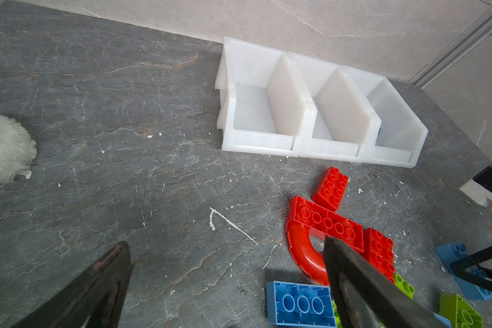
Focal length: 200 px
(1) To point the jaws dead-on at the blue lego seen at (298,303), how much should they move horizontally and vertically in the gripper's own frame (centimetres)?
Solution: 7.2 to the right, 14.2 down
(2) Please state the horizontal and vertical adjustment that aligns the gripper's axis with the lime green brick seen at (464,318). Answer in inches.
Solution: 11.0 to the right, 7.6 down
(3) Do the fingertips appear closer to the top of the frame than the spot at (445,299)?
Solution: yes
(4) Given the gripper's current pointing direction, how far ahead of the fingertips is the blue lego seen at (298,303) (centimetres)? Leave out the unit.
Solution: 5.1
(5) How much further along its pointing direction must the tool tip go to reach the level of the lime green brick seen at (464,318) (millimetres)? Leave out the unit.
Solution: 58
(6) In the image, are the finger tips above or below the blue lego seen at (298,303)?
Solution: above
